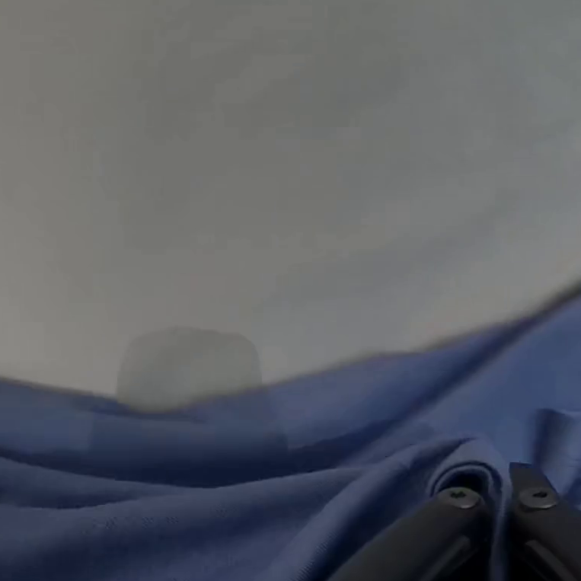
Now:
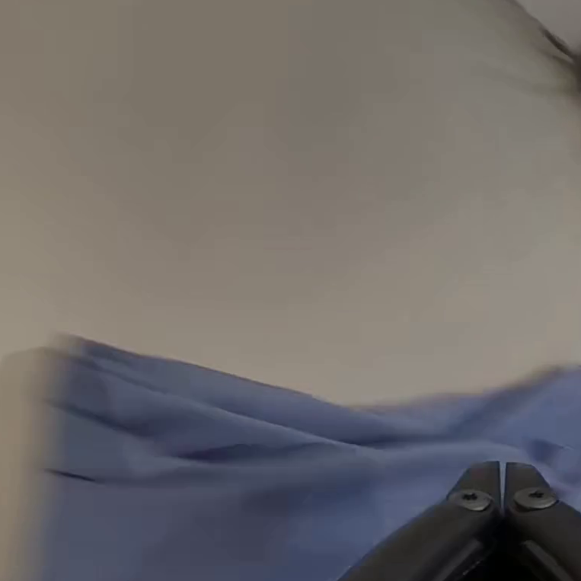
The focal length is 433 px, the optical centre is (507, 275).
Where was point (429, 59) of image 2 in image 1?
out of view
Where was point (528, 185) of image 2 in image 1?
[546, 44]
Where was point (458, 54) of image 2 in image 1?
out of view
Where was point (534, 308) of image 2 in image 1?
[557, 188]
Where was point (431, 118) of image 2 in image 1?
out of view
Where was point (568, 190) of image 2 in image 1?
out of view
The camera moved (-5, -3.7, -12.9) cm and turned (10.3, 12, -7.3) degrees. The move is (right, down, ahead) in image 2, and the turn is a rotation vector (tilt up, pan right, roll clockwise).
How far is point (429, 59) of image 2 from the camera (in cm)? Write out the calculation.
Same point in image 1: out of view, so can't triangulate
Estimated depth ≈ 50.5 cm
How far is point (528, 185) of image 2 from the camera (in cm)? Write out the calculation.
Same point in image 1: (546, 44)
Lens distortion: too large to triangulate
Estimated depth ≈ 55.9 cm
